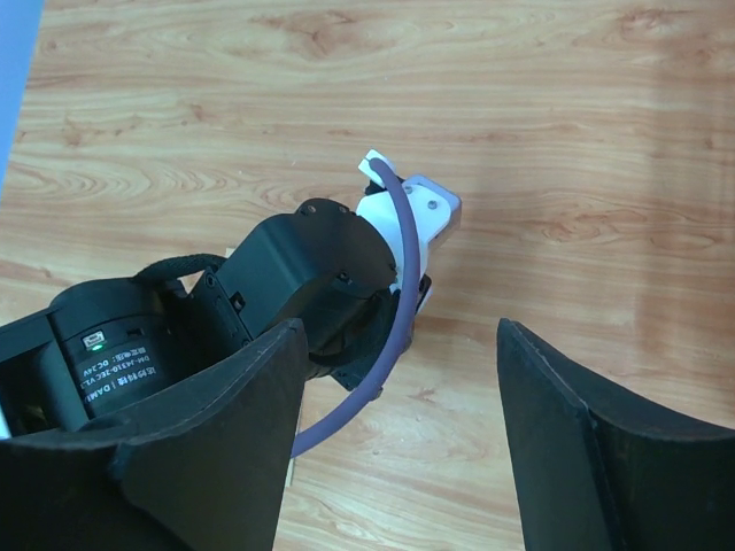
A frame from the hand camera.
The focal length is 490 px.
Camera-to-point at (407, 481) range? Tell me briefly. Approximately 0.430 m.
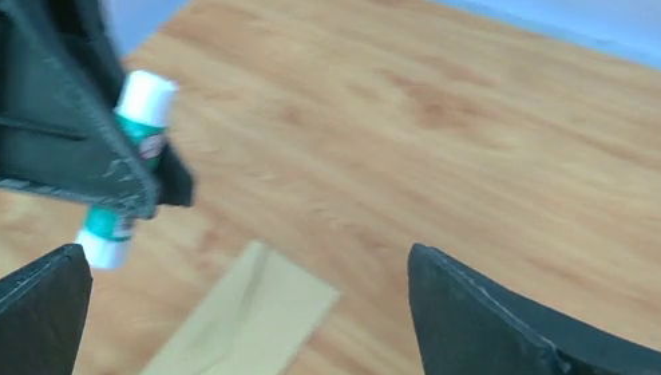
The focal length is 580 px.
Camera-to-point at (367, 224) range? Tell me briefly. Approximately 0.581 m.
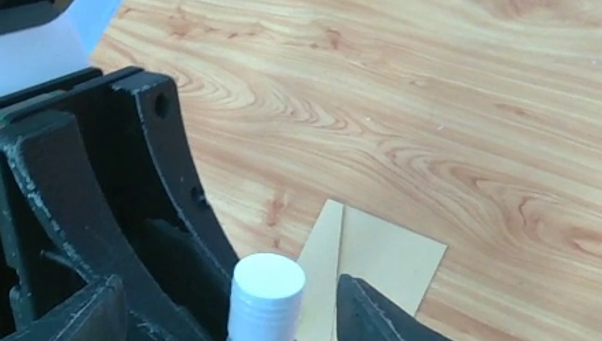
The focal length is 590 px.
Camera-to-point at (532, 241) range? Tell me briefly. Approximately 0.468 m.
